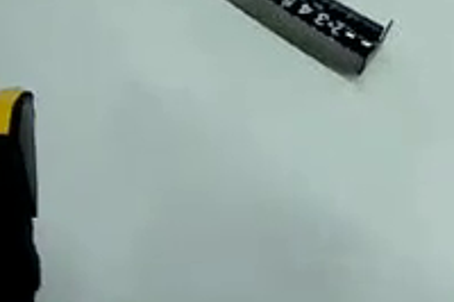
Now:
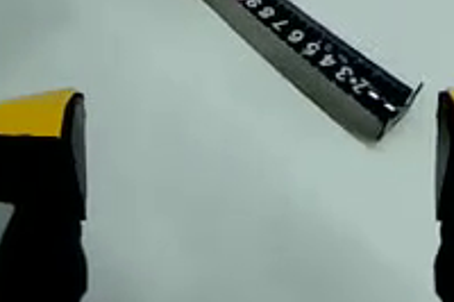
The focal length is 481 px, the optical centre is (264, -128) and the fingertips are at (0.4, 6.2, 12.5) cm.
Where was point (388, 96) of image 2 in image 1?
[363, 34]
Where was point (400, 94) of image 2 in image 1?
[373, 31]
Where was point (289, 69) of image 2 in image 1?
[269, 19]
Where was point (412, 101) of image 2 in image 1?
[384, 36]
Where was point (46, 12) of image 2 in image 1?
out of view
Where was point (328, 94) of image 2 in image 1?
[309, 38]
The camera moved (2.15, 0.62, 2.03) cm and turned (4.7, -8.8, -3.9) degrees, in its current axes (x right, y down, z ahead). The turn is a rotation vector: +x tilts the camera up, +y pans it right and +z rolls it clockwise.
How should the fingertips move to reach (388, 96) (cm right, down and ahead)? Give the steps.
Same point in image 1: (363, 34)
Lens distortion: too large to triangulate
Depth ≈ 18.3 cm
Right of the camera ≈ 5.2 cm
Down from the camera ≈ 9.5 cm
Offset = (right, down, depth) - fingertips = (5.2, 9.5, 18.3) - (0.4, 6.2, 12.5) = (4.8, 3.3, 5.8) cm
Between the fingers? no
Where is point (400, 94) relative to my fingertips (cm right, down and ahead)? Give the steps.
Same point in image 1: (373, 31)
Lens distortion: too large to triangulate
Depth ≈ 18.4 cm
Right of the camera ≈ 5.8 cm
Down from the camera ≈ 9.5 cm
Offset = (right, down, depth) - fingertips = (5.8, 9.5, 18.4) - (0.4, 6.2, 12.5) = (5.4, 3.3, 5.9) cm
Between the fingers? no
